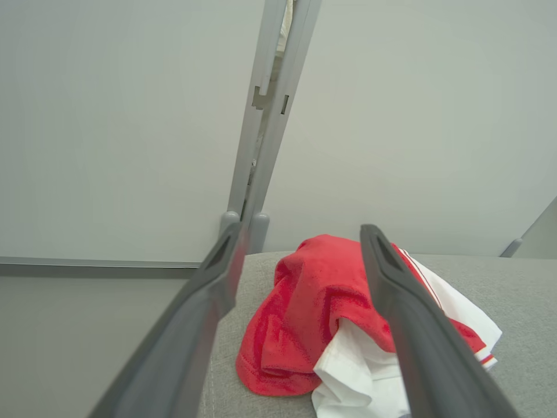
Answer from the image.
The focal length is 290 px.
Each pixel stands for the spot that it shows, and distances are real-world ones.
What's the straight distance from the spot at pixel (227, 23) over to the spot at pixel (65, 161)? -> 366 millimeters
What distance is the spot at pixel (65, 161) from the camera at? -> 507 millimeters
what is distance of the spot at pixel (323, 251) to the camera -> 257 millimeters
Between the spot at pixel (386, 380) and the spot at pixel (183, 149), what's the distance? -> 486 millimeters
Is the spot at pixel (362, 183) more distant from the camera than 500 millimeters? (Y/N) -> Y
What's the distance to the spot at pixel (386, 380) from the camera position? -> 209 millimeters
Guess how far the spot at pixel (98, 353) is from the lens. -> 547 millimeters
